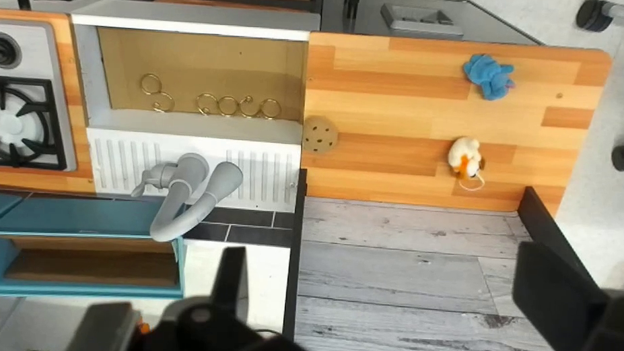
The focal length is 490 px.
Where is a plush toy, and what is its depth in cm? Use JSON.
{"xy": [487, 72], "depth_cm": 67.0}
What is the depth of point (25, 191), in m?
0.855
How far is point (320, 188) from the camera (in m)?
0.800
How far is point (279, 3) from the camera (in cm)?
96.3
